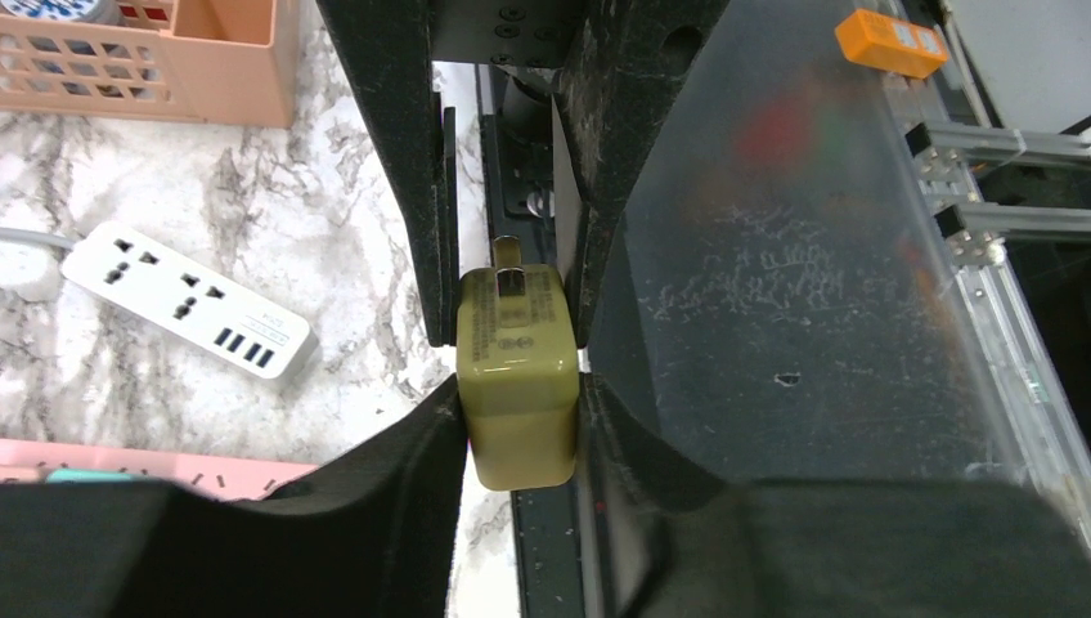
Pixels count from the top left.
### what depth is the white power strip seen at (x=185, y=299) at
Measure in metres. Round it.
0.37 metres.

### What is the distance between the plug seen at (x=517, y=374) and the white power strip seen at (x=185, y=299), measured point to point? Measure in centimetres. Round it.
35 centimetres.

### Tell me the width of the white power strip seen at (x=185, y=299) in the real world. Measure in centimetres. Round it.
5 centimetres.

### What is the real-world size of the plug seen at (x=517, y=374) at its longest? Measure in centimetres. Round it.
6 centimetres.

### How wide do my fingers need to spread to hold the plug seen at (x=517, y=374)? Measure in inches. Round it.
1 inch.

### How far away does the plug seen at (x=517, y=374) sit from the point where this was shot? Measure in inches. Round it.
5 inches.

